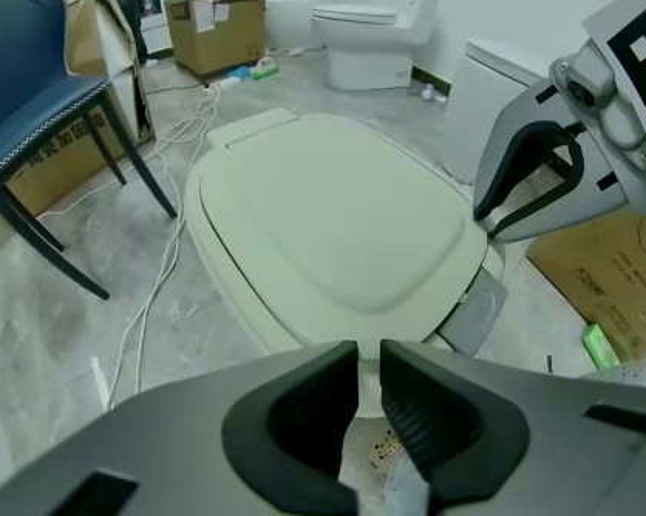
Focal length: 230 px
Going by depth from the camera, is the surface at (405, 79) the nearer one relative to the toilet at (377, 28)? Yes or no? No.
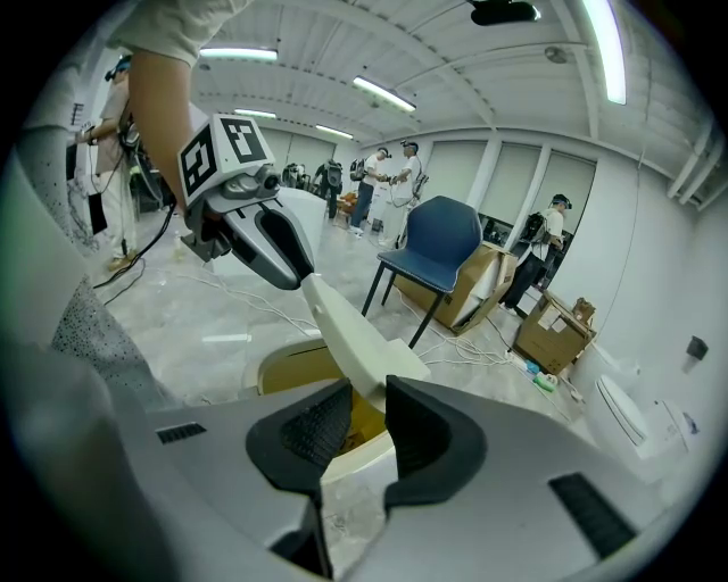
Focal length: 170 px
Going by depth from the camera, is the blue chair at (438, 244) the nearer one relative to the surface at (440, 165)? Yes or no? Yes.
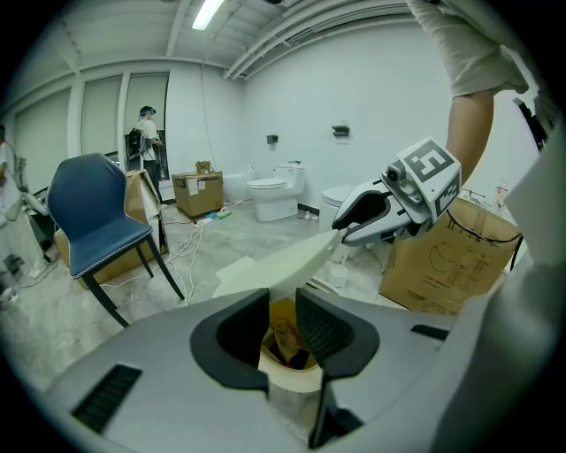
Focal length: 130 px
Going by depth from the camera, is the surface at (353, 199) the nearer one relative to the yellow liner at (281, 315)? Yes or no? Yes.
